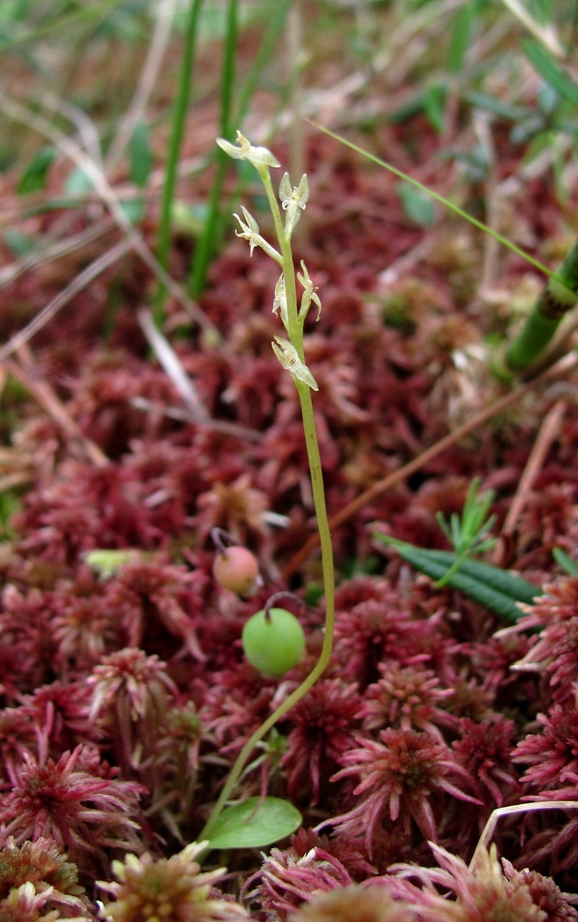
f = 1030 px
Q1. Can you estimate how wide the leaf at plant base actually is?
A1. ~7 mm.

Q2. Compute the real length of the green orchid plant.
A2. ~85 mm.

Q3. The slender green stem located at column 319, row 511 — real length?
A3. ~86 mm.

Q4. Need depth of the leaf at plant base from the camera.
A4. ~139 mm.

